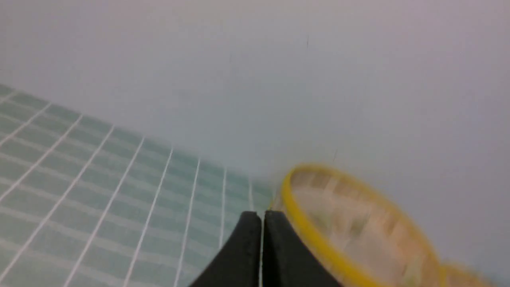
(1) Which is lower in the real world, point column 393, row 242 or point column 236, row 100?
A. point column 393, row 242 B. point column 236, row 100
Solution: A
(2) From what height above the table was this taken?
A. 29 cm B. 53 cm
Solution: A
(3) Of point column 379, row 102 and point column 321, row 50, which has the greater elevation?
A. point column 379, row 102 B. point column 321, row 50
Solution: B
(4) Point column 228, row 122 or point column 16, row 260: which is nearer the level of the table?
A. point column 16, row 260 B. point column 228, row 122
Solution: A
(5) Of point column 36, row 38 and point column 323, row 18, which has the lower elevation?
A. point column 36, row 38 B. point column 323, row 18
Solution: A
